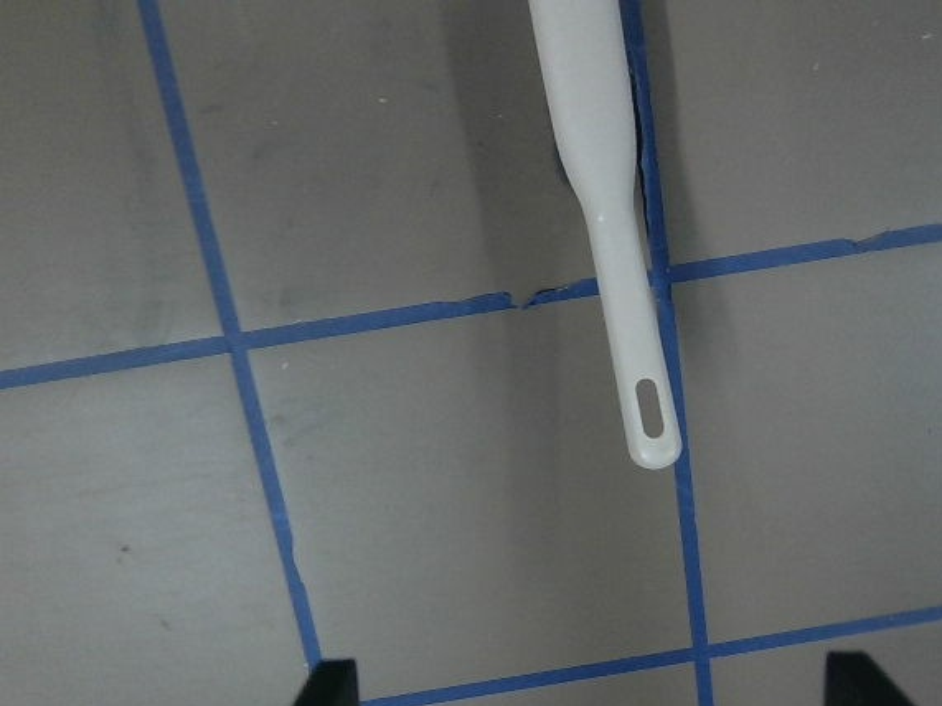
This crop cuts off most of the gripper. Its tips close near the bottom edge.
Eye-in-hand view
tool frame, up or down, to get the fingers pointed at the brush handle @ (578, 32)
Move up.
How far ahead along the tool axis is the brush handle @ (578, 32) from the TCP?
It's 200 mm.
